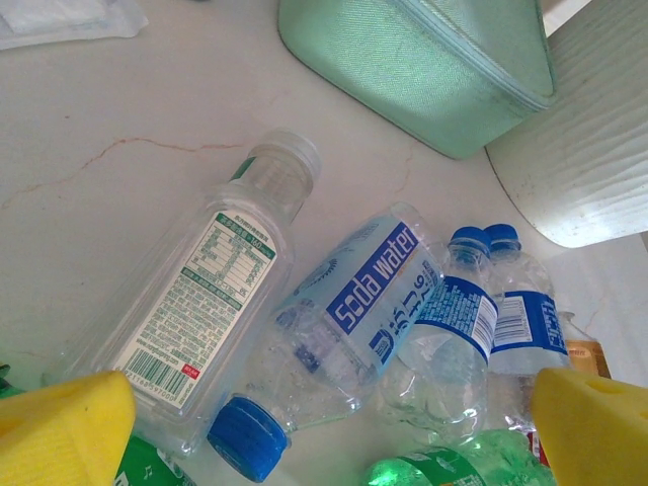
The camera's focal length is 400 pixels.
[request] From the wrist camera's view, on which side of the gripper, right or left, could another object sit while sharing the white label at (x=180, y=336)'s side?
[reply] left
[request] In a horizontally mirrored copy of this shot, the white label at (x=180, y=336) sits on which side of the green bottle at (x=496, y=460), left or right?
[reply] right
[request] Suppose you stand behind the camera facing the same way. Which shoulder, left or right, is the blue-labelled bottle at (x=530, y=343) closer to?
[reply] right
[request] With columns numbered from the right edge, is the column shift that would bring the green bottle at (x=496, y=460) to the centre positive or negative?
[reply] positive
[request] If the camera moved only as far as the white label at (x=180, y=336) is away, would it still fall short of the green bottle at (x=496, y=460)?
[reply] yes
